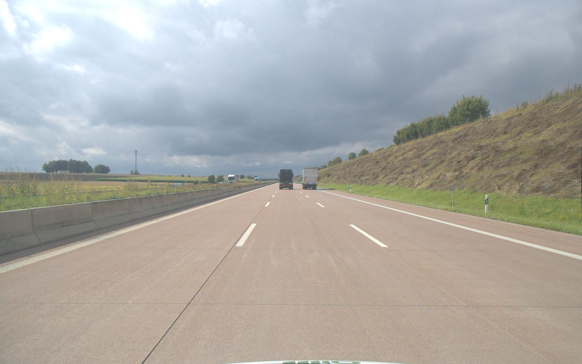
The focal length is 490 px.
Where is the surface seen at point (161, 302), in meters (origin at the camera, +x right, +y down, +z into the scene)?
(-1.70, 1.48, 6.17)

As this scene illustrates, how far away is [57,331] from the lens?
16.2 feet

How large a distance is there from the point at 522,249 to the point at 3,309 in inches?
407

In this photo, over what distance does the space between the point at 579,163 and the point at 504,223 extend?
40.6 feet

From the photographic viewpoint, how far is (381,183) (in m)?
73.6

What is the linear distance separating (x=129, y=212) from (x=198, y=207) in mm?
9126

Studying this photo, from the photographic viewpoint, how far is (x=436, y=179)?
4924 centimetres

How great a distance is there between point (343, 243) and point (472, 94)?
7248cm

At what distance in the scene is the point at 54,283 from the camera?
23.5 ft

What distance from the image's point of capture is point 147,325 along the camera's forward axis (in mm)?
5150

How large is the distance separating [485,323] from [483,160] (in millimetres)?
41113

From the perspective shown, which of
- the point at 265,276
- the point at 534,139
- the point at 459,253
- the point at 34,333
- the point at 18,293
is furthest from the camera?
the point at 534,139

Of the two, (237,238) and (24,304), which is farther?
(237,238)

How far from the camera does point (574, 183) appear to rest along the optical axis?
25.5 meters

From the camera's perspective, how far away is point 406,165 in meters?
72.6

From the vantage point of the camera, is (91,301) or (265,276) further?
(265,276)

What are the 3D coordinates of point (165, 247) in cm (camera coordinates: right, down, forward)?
(-299, 149, 1119)

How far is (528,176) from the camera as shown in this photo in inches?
1234

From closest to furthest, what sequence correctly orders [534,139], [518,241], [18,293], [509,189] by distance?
[18,293]
[518,241]
[509,189]
[534,139]

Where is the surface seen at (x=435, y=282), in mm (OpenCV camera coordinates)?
(2158, 1513, 7545)

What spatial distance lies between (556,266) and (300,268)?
188 inches

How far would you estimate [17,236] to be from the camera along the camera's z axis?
10555 mm

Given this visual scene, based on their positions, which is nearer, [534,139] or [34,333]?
[34,333]
